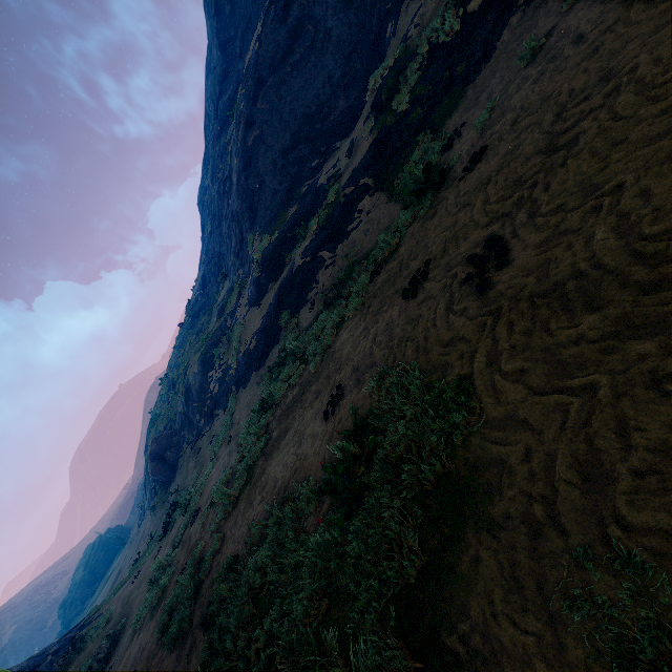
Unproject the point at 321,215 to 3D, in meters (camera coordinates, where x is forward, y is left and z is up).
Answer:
(13.39, 0.56, 4.79)

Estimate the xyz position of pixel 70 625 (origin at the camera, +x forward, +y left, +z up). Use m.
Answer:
(54.16, 42.73, -46.63)

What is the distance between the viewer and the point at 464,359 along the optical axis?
349cm

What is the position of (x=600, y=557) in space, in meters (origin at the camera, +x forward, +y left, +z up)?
(1.70, -1.33, -1.12)

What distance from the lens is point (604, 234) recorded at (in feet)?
9.00

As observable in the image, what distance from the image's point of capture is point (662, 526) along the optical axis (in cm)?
156

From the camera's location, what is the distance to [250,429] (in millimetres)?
9656

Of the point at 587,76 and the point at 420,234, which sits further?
the point at 420,234

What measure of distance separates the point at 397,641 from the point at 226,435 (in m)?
15.0

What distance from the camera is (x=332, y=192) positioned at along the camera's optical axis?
43.4ft

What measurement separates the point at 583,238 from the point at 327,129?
1722 cm

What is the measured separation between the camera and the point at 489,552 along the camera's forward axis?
217 cm

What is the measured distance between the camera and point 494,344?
10.7 feet

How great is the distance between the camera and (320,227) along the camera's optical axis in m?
13.4

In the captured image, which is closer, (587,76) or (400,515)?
(400,515)

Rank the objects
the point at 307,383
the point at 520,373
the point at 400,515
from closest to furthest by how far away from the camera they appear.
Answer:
the point at 520,373 < the point at 400,515 < the point at 307,383

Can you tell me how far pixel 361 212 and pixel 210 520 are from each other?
10869mm

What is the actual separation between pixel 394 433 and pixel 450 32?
11.8m

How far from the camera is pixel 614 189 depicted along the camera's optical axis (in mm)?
2969

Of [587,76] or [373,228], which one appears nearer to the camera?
[587,76]

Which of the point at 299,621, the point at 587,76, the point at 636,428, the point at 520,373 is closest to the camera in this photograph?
the point at 636,428

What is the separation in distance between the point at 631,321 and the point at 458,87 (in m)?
10.3

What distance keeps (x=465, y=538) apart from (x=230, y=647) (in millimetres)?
3939
